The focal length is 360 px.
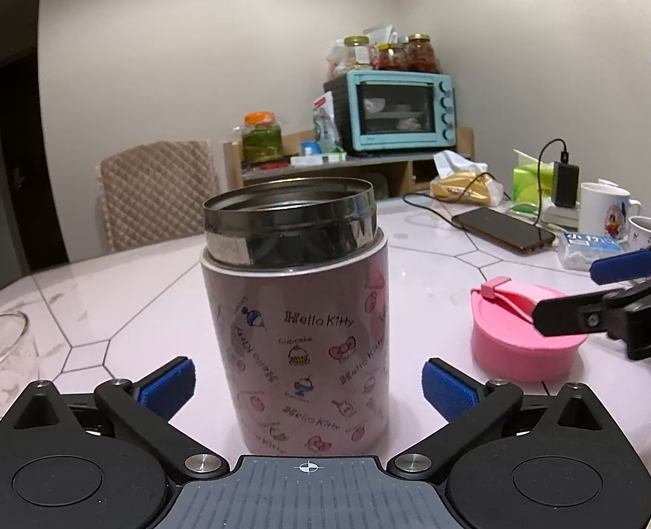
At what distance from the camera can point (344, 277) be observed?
12.9 centimetres

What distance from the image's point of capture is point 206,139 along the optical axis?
49.25 inches

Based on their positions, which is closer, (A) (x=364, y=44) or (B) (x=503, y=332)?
(B) (x=503, y=332)

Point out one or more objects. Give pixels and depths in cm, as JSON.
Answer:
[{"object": "cap", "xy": [521, 341], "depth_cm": 19.0}, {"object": "marble table", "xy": [126, 303], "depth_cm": 36.4}, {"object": "pink Hello Kitty flask", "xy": [302, 341], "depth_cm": 13.1}]

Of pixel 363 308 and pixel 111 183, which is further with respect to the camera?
pixel 111 183

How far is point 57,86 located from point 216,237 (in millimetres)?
1471

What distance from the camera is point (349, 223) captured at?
0.130 meters

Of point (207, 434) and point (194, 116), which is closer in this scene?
point (207, 434)

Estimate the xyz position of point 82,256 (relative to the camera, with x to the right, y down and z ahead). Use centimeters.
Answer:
(-98.9, -3.9, 121.4)

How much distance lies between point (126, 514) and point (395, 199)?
73.9 centimetres

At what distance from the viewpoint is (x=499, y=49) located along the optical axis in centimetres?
94.7

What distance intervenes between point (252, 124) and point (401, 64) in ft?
1.937

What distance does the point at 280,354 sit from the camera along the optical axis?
0.438 feet

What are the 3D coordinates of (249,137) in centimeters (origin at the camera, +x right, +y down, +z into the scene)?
(-26.4, -45.2, 119.2)

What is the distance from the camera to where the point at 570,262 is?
346 millimetres

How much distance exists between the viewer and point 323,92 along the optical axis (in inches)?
52.89

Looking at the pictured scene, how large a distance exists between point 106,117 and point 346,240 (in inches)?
54.63

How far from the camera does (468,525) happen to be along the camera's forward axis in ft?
0.143
